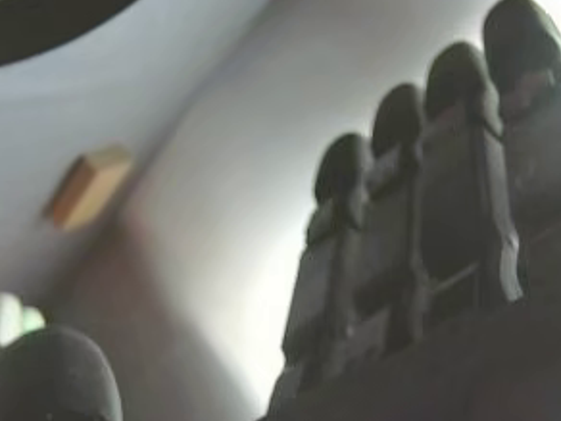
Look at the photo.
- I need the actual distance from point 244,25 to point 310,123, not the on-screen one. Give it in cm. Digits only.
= 7.0
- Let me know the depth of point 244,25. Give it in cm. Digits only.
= 39.0
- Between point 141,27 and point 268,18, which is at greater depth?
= point 268,18
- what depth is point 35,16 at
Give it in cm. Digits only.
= 24.1
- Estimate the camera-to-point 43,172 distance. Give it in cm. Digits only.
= 37.6
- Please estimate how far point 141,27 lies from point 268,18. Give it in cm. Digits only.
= 10.1
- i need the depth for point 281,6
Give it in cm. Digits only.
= 38.9
